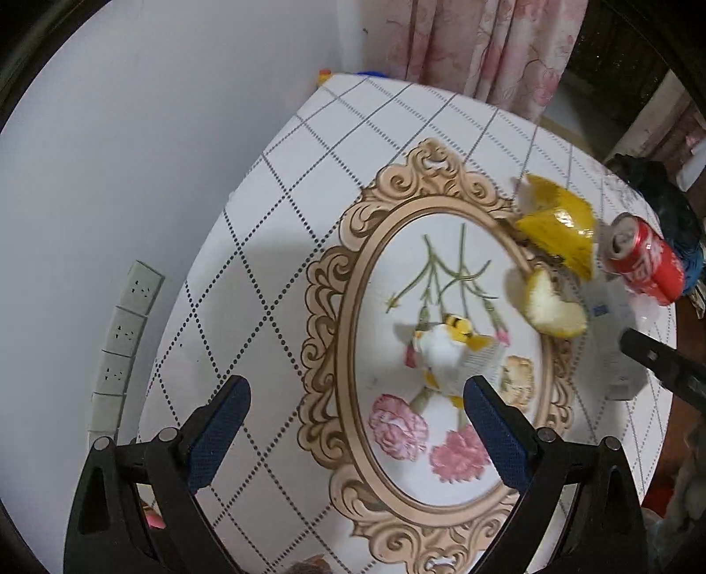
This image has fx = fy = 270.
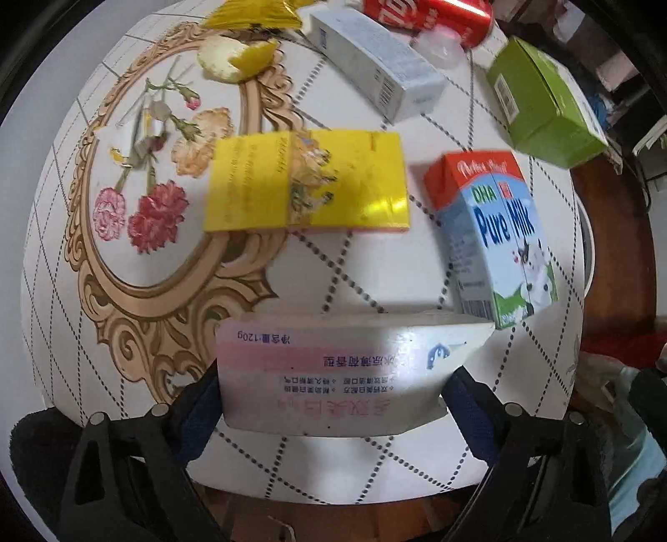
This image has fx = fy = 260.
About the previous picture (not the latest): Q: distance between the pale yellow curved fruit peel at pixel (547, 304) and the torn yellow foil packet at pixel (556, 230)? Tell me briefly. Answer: Approximately 6 cm.
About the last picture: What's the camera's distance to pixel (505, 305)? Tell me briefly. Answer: It's 9 cm away.
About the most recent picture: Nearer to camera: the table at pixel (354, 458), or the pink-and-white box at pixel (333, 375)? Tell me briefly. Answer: The nearer one is the pink-and-white box.
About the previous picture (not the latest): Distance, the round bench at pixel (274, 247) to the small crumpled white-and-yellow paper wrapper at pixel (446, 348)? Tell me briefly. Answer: 14 cm
